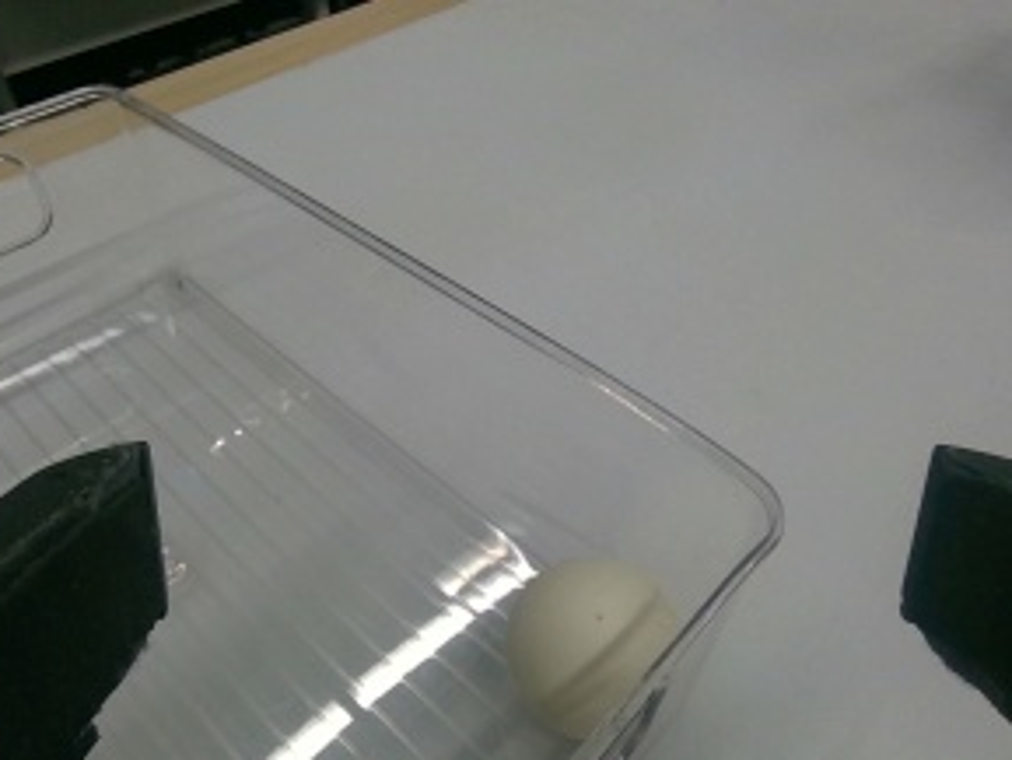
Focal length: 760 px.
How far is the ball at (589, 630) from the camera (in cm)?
16.5
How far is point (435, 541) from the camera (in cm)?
22.9
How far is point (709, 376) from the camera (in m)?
0.276
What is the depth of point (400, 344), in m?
0.290
